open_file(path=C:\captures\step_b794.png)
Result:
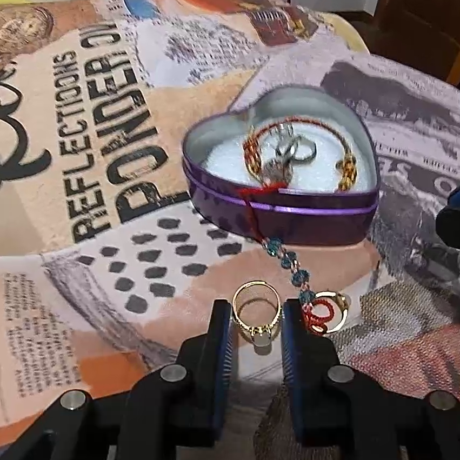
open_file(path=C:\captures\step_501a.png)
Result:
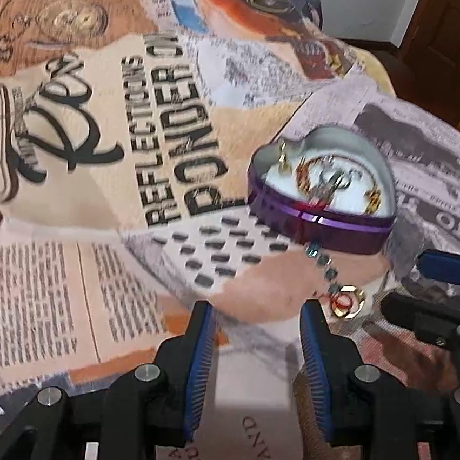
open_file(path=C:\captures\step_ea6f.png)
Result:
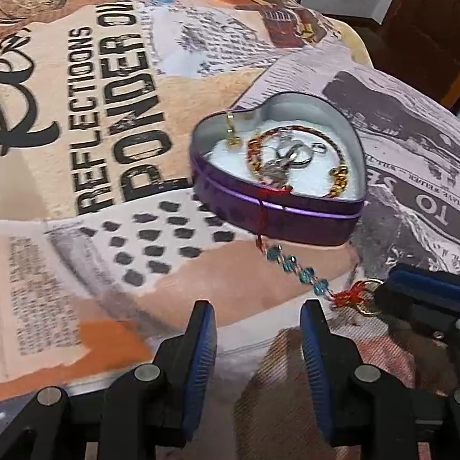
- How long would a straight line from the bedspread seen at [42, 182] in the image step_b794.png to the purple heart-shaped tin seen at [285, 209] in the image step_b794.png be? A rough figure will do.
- Approx. 155 mm
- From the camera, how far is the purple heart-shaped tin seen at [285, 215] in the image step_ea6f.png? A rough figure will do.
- Approx. 164 mm
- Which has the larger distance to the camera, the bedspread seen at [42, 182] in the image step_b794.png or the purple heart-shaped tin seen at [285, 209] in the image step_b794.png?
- The bedspread
